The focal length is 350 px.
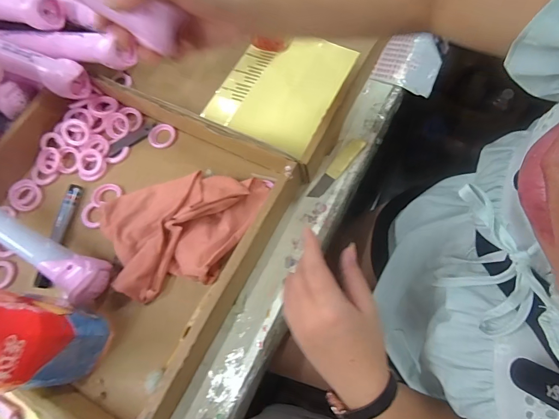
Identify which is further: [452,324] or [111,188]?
[111,188]

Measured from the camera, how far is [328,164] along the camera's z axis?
46.6cm

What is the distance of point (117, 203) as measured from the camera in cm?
47.2

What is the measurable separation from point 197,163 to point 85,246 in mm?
177

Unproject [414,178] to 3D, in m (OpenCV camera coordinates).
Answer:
(0.467, -0.109, 1.173)

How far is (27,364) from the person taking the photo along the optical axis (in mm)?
332

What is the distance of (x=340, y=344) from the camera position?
11.02 inches

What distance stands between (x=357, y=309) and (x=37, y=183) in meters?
0.47

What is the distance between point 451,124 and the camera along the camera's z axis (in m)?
1.04

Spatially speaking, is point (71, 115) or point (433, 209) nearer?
point (433, 209)

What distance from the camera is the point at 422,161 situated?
3.738ft

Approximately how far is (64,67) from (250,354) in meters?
0.44

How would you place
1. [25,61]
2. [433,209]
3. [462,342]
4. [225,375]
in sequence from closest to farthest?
[462,342]
[225,375]
[433,209]
[25,61]

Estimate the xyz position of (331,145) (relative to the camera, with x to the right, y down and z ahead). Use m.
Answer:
(0.070, -0.086, 0.466)

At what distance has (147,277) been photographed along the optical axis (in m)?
0.43

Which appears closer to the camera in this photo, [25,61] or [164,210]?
[164,210]

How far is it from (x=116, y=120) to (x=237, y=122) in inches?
6.91

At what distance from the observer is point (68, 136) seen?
20.74 inches

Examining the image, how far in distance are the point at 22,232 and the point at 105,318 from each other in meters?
0.13

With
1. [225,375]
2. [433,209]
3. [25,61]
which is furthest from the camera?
[25,61]

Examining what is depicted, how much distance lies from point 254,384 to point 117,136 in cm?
38.8

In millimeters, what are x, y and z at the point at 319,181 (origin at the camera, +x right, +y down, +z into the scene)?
(53, -36, 460)

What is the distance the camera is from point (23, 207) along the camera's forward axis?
51.4 centimetres
